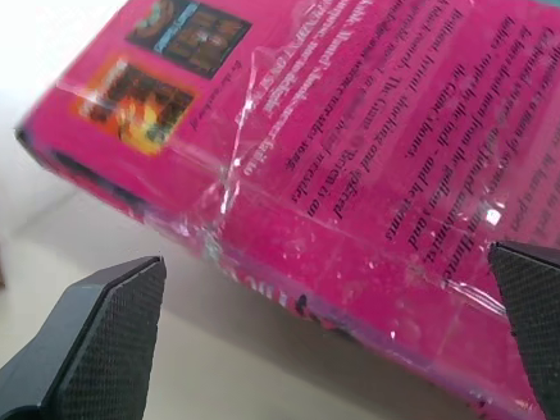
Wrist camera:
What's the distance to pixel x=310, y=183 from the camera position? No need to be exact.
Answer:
Estimated at 17 centimetres.
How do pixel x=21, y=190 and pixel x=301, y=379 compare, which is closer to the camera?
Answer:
Pixel x=301, y=379 is nearer the lens.
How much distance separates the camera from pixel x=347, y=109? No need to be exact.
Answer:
18 centimetres, roughly.
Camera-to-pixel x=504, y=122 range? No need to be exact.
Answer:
Its depth is about 17 centimetres.
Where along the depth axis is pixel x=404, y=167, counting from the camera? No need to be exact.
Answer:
That's 17 centimetres.
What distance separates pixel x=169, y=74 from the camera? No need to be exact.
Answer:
Maybe 19 centimetres.
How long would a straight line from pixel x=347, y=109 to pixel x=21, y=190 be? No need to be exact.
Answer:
~17 centimetres
